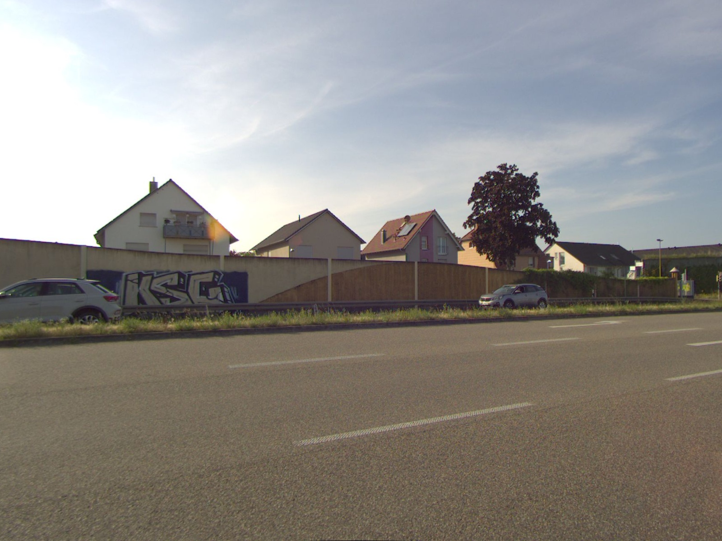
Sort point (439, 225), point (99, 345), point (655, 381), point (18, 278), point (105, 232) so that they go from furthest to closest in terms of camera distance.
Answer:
1. point (439, 225)
2. point (105, 232)
3. point (18, 278)
4. point (99, 345)
5. point (655, 381)

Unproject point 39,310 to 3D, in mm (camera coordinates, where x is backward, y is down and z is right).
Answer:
(-11587, 1000, -8381)

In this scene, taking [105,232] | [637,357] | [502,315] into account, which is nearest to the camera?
[637,357]

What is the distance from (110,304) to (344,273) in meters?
15.0

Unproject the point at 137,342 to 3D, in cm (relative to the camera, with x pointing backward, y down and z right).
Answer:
(-951, 148, -479)

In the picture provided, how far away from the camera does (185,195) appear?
41.9m

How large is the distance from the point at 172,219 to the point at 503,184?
29.9 metres

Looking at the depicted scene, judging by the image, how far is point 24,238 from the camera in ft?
61.9

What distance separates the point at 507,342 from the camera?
9.90m

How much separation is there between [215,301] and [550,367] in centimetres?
1675

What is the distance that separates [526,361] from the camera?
7818mm

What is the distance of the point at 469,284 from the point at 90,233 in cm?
3173

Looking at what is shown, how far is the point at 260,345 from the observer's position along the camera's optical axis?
30.3 ft

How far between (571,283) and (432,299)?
15122 mm

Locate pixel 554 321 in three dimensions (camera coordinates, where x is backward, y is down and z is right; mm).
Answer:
(-14335, 1579, 6239)

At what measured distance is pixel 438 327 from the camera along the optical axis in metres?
12.4

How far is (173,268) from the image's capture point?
2161cm

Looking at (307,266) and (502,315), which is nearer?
(502,315)

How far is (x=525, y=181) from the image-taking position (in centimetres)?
3727

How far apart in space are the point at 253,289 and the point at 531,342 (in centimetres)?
1650

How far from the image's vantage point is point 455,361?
303 inches

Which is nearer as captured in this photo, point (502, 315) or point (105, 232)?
point (502, 315)

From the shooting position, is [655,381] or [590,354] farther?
[590,354]
